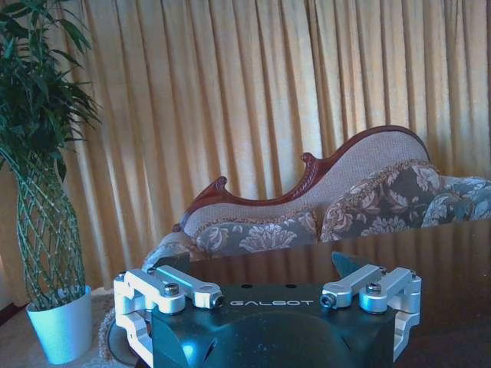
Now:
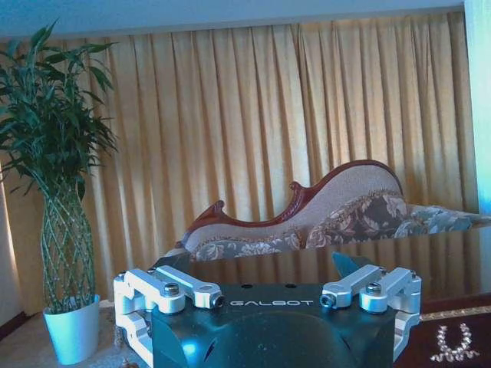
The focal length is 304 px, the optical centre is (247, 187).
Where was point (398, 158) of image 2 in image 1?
[420, 124]
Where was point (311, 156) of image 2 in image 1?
[322, 124]
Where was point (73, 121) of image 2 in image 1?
[40, 86]
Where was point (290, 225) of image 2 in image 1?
[303, 202]
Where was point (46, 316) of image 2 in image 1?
[30, 313]
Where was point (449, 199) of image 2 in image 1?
[476, 169]
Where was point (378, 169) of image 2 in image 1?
[403, 136]
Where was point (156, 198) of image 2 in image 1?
[151, 176]
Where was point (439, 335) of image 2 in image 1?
out of view
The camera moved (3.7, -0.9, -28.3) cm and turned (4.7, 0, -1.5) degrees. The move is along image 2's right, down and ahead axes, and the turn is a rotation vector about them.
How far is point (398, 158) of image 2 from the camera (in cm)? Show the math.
In image 1: (420, 124)
Lens distortion: small
With the camera's turn undone = (420, 124) rotated by (-4.7, 0, 1.5) degrees = (419, 154)
Shift in x = 419 - 398 = 21 px
Pixels from centre = 419 - 247 = 172 px
Depth = (focal length * move right - pixels from centre * move ahead) / shift = (304 * 3.7 - 172 * (-28.3)) / 21 = (1124.8 - (-4867.6)) / 21 = 5992.4 / 21 = 285.4 cm
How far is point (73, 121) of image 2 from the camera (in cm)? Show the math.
In image 1: (40, 86)
Lens distortion: small
With the camera's turn undone = (40, 86) rotated by (-4.7, 0, 1.5) degrees = (47, 108)
Shift in x = 47 - 73 = -26 px
Pixels from centre = 47 - 247 = -200 px
Depth = (focal length * move right - pixels from centre * move ahead) / shift = (304 * 3.7 - (-200) * (-28.3)) / (-26) = (1124.8 - 5660) / (-26) = -4535.2 / (-26) = 174.4 cm
